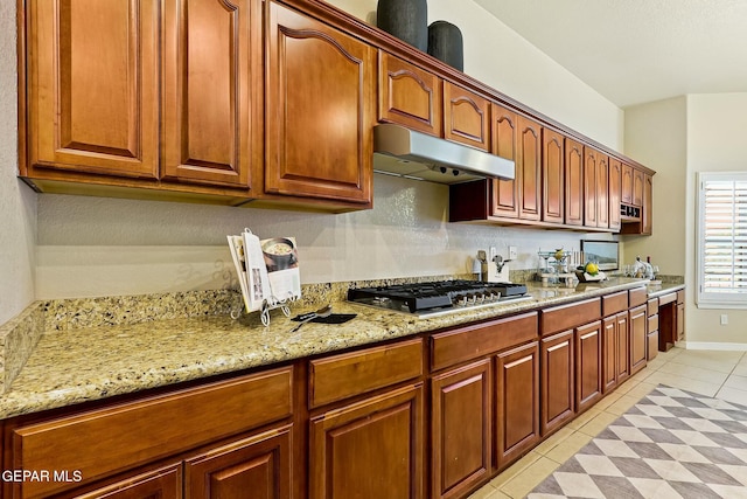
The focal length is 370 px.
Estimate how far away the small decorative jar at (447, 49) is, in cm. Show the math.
Edge pixels: (432, 22), (462, 71)
Actual size ≈ 35.7 cm
Size in pixels = √((462 − 432)² + (71 − 22)²) = 57 px
Depth = focal length × actual size / size in pixels = 370 × 35.7 / 57 = 231.7 cm
